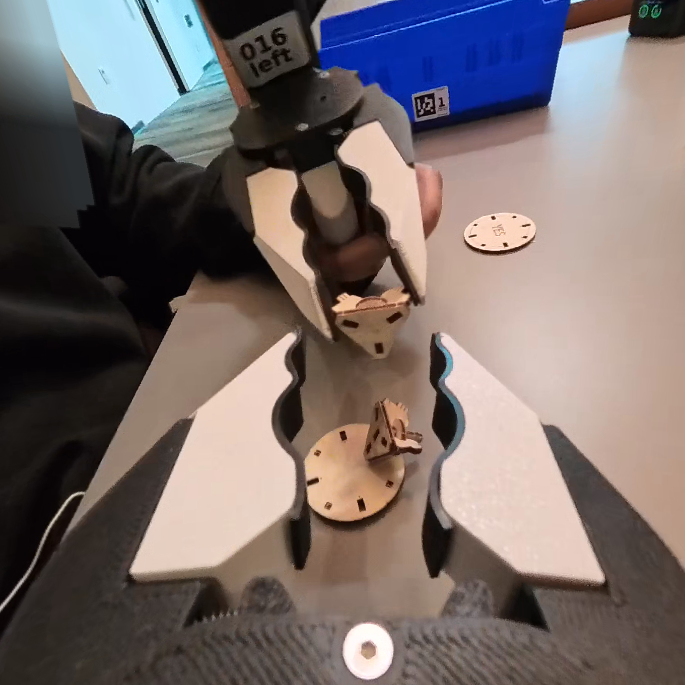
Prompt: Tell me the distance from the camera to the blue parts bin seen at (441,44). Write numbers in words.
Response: forty-three centimetres

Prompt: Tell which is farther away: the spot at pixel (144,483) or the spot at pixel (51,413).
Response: the spot at pixel (51,413)

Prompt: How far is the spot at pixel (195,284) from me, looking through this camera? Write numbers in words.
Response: thirty-eight centimetres

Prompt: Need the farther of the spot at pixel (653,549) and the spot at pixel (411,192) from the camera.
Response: the spot at pixel (411,192)

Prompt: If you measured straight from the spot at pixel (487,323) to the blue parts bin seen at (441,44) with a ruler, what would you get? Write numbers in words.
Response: thirty-four centimetres

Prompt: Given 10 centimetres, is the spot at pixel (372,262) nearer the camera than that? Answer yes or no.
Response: no

